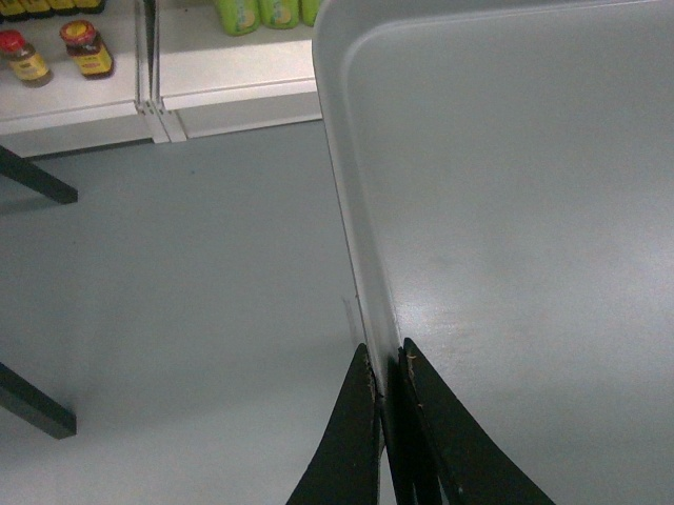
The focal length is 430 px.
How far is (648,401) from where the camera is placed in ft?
0.34

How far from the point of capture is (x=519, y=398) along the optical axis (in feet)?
0.32

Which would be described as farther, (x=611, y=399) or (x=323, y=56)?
(x=323, y=56)

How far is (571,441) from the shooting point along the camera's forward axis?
9.8 cm

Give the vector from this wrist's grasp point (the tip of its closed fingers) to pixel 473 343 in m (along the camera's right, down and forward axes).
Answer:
(0.023, -0.002, 0.003)

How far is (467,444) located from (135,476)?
93.2cm

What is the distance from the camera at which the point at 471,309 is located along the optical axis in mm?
107

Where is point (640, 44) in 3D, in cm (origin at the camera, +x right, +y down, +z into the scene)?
(9.9, -7.1, 13.9)

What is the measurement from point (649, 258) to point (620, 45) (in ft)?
0.25

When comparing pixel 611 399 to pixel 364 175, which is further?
pixel 364 175

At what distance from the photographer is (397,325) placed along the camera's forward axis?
0.348ft

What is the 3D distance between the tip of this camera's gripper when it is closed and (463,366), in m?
0.02

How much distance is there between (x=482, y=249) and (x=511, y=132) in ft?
0.14

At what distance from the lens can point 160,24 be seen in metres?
1.11

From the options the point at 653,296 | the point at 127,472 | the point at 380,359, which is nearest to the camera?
the point at 380,359

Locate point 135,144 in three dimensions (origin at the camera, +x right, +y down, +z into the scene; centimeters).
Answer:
(-56.9, -31.7, 116.3)

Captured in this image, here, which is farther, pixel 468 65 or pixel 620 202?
pixel 468 65

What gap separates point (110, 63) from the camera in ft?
3.31

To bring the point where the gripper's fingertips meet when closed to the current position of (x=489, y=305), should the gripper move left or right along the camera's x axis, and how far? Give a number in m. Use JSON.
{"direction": "right", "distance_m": 0.028}

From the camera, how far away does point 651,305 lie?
4.24 inches

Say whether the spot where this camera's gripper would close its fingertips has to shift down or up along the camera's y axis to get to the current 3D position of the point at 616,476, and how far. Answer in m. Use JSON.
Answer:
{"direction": "down", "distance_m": 0.028}

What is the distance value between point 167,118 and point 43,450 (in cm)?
79.0

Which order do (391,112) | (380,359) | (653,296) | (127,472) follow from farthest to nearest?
(127,472) > (391,112) > (653,296) > (380,359)

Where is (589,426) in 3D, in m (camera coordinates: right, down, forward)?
(0.059, 0.040, 0.100)

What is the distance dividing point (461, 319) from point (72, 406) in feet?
3.27

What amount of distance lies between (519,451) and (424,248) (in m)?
0.05

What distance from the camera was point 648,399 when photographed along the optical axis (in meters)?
0.10
